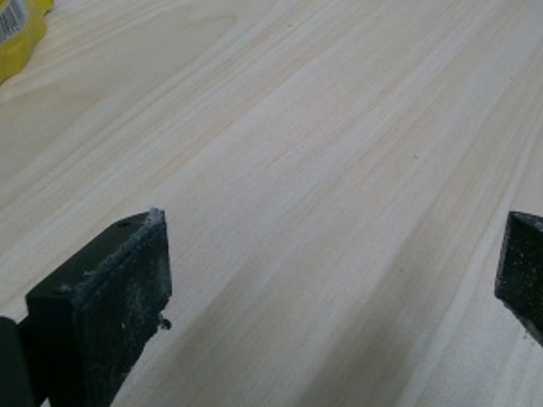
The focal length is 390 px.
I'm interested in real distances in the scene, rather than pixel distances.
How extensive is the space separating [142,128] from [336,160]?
78 mm

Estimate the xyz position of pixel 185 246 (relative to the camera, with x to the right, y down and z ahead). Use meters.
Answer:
(-0.028, 0.014, 0.132)

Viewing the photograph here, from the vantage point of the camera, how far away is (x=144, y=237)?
0.269ft

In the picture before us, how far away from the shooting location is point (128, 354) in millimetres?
77

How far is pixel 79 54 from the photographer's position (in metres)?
0.178

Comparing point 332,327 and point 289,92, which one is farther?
point 289,92

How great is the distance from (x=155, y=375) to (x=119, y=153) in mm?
82

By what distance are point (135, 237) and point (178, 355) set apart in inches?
1.98

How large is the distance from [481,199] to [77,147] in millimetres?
156

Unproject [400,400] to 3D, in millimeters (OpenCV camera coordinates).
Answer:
(38, 57, 110)

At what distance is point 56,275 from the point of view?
67 mm

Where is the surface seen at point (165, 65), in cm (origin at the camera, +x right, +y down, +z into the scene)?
(-4.7, -6.2, 17.7)

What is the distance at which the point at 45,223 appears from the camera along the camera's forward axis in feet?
0.440

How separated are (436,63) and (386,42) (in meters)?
0.028

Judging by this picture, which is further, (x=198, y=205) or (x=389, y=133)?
(x=389, y=133)

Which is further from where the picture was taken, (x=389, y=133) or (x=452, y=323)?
(x=389, y=133)

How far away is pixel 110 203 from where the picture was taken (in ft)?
0.456

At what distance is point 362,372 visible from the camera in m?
0.113

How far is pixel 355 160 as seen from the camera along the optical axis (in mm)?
155

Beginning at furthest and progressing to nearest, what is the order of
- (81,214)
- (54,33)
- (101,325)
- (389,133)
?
(54,33) → (389,133) → (81,214) → (101,325)

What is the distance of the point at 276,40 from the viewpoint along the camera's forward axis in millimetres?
191

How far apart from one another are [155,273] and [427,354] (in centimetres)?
8.5

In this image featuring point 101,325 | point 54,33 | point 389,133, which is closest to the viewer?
point 101,325
